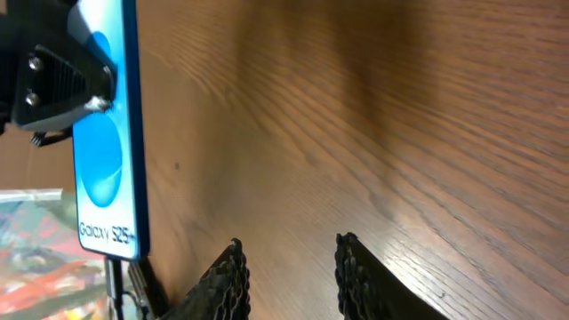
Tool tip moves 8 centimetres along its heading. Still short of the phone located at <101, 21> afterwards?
Yes

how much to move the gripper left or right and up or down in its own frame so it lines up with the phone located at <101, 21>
The gripper should go 9.9 centimetres left and 7.4 centimetres up.

